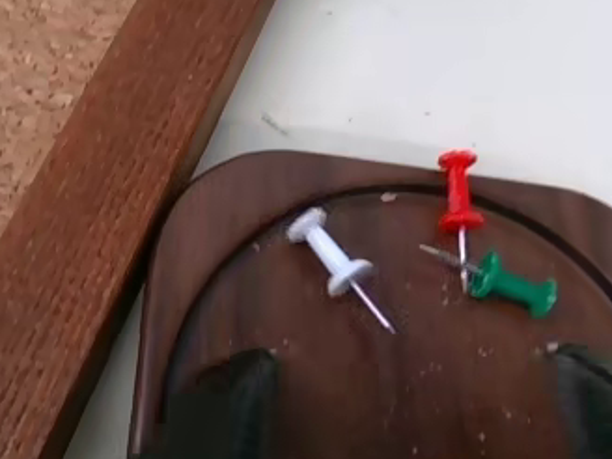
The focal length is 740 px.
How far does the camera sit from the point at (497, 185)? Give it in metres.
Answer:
about 0.127 metres
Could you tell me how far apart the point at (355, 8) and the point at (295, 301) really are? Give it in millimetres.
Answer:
about 71 millimetres
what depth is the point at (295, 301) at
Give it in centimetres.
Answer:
about 11.2 centimetres
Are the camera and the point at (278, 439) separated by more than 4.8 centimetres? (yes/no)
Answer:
yes
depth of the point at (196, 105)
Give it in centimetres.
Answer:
about 11.8 centimetres
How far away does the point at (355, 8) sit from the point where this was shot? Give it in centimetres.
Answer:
about 15.3 centimetres
